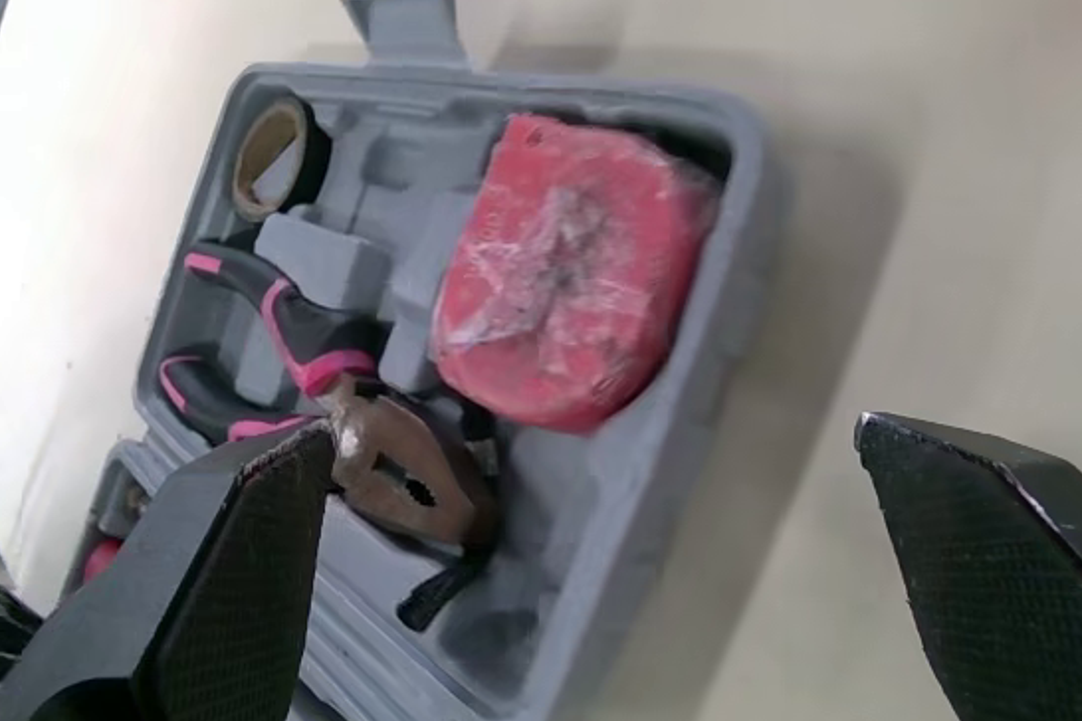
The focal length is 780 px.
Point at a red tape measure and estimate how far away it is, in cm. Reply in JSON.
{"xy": [569, 268], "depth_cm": 13.5}
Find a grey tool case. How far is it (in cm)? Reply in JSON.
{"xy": [752, 240], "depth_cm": 12.5}
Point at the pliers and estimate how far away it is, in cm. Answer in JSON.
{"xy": [316, 331], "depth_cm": 19.1}
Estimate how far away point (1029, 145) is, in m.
0.108
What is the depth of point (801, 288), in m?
0.124
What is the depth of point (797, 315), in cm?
12.3
